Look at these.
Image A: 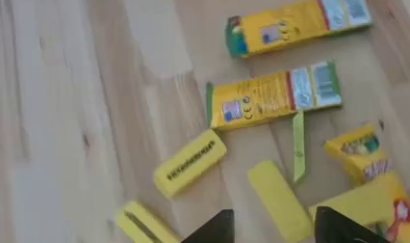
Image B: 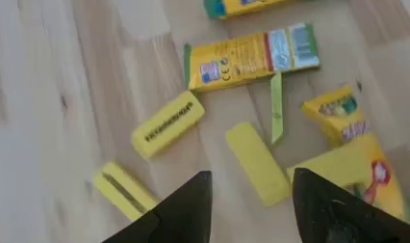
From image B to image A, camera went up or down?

up

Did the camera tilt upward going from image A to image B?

no

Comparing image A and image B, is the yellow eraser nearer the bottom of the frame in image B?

no

